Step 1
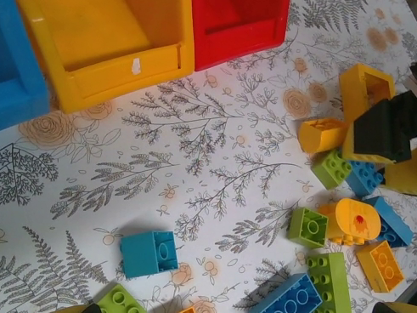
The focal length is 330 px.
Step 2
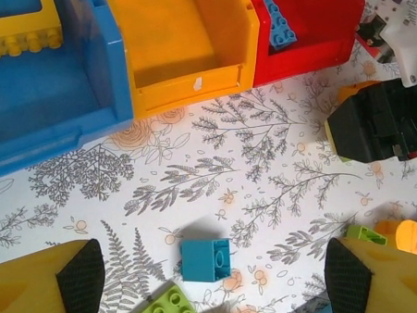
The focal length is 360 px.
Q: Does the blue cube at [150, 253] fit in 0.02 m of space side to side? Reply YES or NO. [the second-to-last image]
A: NO.
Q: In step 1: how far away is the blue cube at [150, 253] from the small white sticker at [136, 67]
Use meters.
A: About 0.15 m.
